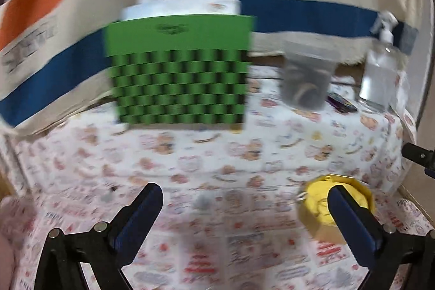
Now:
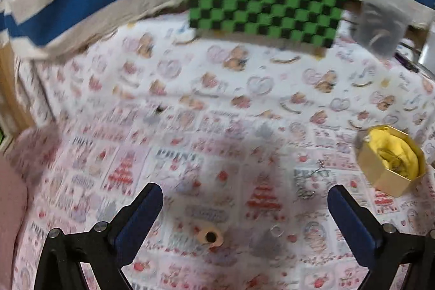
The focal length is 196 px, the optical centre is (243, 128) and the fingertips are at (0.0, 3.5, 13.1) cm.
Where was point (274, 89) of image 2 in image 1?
[203, 165]
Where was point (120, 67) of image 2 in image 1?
[76, 151]
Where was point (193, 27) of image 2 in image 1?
[122, 121]
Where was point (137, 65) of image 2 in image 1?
[89, 151]
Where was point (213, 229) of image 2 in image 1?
out of view
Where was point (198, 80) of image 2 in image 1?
[137, 164]
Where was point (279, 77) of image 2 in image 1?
[205, 154]
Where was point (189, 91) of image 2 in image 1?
[132, 173]
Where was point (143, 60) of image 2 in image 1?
[92, 147]
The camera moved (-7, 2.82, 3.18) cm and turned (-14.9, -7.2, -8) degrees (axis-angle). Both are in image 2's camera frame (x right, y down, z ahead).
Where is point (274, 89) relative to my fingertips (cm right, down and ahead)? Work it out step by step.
In image 1: (203, 165)
Lens distortion: small
Corrected for the turn = (203, 165) rotated by (14.9, 7.2, 8) degrees = (227, 109)
Parallax in x = 227 - 274 = -47 px
Pixels from centre = 227 - 243 = -16 px
Depth = (focal length · move right - pixels from centre · move ahead) / parallax = (196 · (-7) - (-16) · 3.18) / (-47) = (-1372 - (-50.88)) / (-47) = -1321.12 / (-47) = 28.1 cm
Right of the camera = (x - centre x) · depth / focal length = (274 - 243) · 28.1 / 196 = 4.4 cm
Down from the camera = (y - centre y) · depth / focal length = (89 - 128) · 28.1 / 196 = -5.6 cm
Offset = (right, down, depth) - fingertips = (4.4, -5.6, 28.1) - (0.0, 3.5, 13.1) = (4.4, -9.1, 15.0) cm
If I closed now, would that point be between the fingertips? no
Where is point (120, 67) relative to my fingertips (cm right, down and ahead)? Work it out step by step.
In image 1: (76, 151)
Lens distortion: too large to triangulate
Estimated depth ≈ 25.3 cm
Right of the camera ≈ -19.3 cm
Down from the camera ≈ -9.6 cm
Offset = (right, down, depth) - fingertips = (-19.3, -9.6, 25.3) - (0.0, 3.5, 13.1) = (-19.3, -13.1, 12.2) cm
If I closed now, would that point be between the fingertips? no
